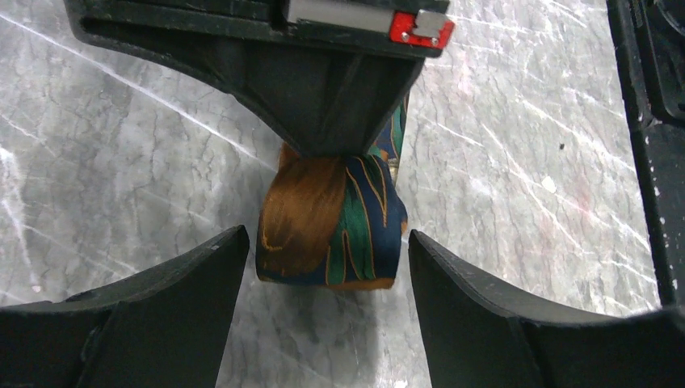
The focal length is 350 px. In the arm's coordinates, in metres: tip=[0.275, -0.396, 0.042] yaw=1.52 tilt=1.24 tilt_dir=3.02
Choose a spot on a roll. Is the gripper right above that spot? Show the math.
Roll: pixel (323, 226)
Spot straight below the gripper: (327, 237)
Error right in the image ≈ -0.005 m
Error up in the image ≈ -0.002 m
Image right, in the arm's axes = (cos(yaw), sin(yaw)) = (cos(1.52), sin(1.52)) = (0.051, 0.999)
Image up, in the arm's axes = (-sin(yaw), cos(yaw)) = (-0.999, 0.051)
Move = error right × image right + error up × image up = -0.005 × (0.051, 0.999) + (-0.002) × (-0.999, 0.051) = (0.002, -0.005) m
Target = tip + move = (0.275, -0.396) + (0.002, -0.005) = (0.277, -0.401) m
Distance to move = √(0.002² + (-0.005)²) = 0.005 m
Lined up (within 0.02 m)? 0.005 < 0.02, so yes
